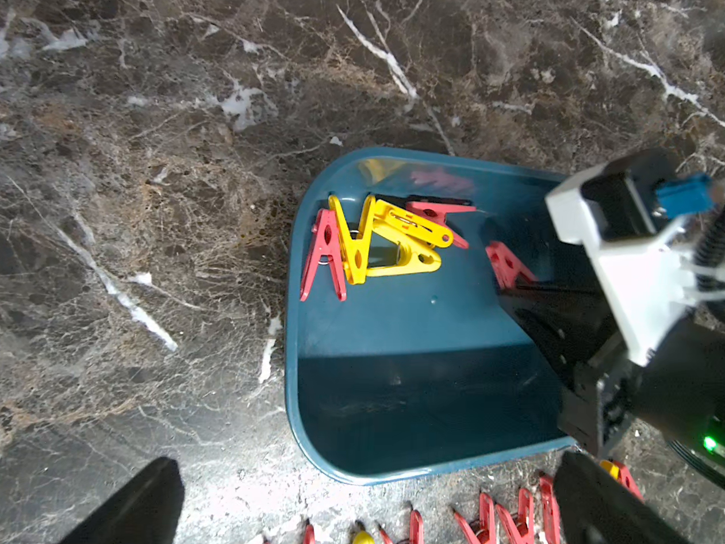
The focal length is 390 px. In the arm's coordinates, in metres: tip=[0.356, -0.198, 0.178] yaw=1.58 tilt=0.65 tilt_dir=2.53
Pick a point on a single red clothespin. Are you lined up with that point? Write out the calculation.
Single red clothespin: at (509, 267)
Where the gripper would land, going straight down: (259, 350)
Offset right in the picture ≈ 0.179 m
Offset up in the picture ≈ 0.048 m
Picture right, in the arm's axes = (cos(yaw), sin(yaw)) = (cos(1.58), sin(1.58)) = (-0.009, 1.000)
Picture up, in the arm's axes = (-sin(yaw), cos(yaw)) = (-1.000, -0.009)
Move = offset right × picture right + offset up × picture up = 0.179 × (-0.009, 1.000) + 0.048 × (-1.000, -0.009) = (-0.050, 0.179) m
Target = tip + move = (0.356, -0.198) + (-0.050, 0.179) = (0.306, -0.019) m
Distance to move = √((-0.050)² + 0.179²) = 0.186 m
Lined up (within 0.02 m)? 0.186 ≥ 0.02, so no
